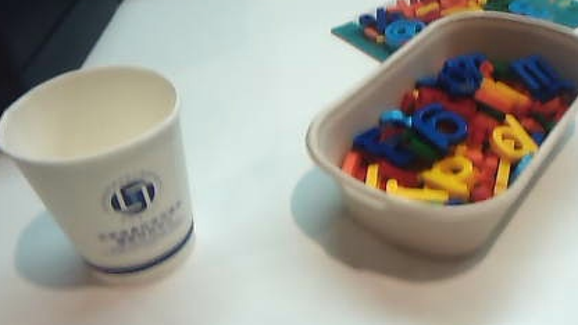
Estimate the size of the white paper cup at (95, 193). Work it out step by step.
Actual size: about 10.0 cm
Edges: (81, 69), (106, 279)
Size in pixels = sqrt((106 - 81)^2 + (279 - 69)^2) = 211 px
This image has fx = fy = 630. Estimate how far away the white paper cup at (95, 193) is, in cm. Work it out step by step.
Depth = focal length * actual size / size in pixels = 630 * 10.0 / 211 = 29.9 cm
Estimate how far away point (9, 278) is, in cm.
31.3
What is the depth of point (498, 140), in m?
0.336
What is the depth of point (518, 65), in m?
0.380
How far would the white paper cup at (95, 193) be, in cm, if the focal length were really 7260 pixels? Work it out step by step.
Depth = focal length * actual size / size in pixels = 7260 * 10.0 / 211 = 344.1 cm
